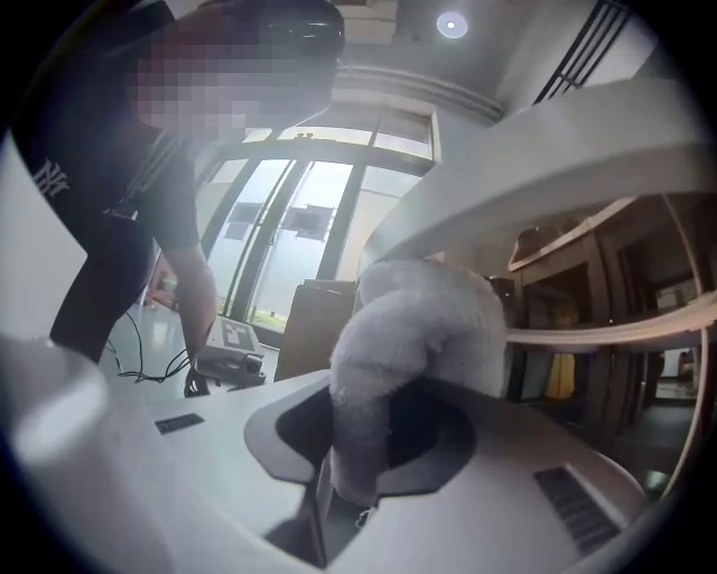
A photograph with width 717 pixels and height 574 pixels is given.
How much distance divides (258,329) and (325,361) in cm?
125.9

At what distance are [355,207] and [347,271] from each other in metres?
0.811

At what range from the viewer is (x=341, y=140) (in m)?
2.217

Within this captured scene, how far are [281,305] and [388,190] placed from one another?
6.209 feet

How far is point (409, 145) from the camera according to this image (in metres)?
2.282

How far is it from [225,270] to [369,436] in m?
2.182

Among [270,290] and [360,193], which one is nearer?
[270,290]

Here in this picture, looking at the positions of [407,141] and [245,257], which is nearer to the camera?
[245,257]

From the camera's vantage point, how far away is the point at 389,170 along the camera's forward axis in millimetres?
2132

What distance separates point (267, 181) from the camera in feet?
6.452

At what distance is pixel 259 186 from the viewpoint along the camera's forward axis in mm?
1937

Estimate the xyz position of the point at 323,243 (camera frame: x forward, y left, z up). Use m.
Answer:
(1.745, 0.390, 0.446)

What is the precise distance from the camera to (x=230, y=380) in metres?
0.163

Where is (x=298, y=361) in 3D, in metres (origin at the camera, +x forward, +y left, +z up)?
(0.480, 0.189, -0.232)

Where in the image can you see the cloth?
[411,336]

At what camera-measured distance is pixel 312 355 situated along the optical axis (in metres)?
0.489

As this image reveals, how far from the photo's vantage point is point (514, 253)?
0.577 m
